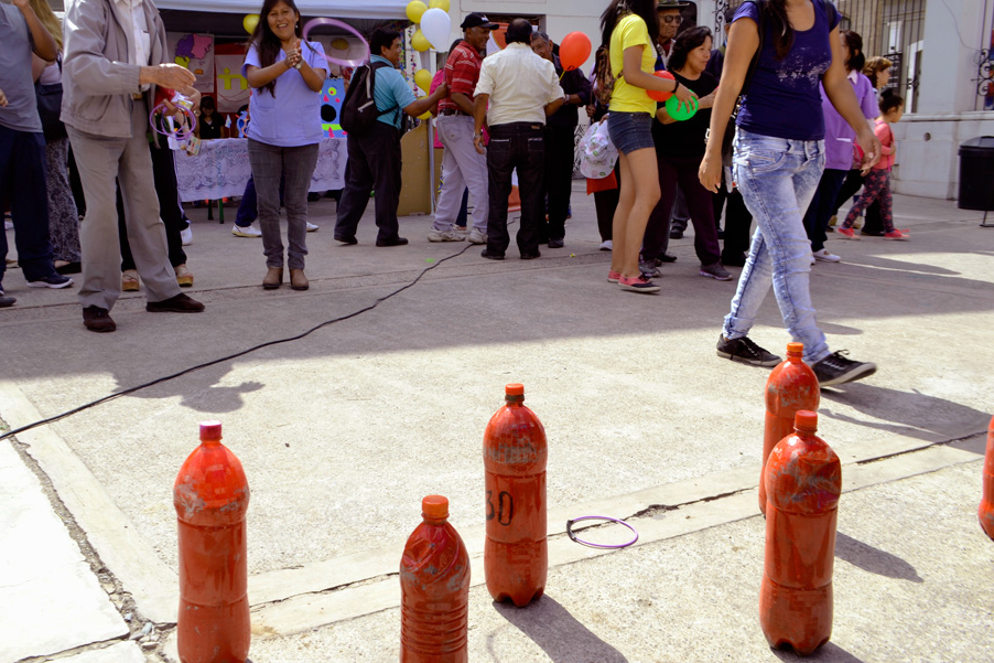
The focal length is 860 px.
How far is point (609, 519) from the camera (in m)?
2.584
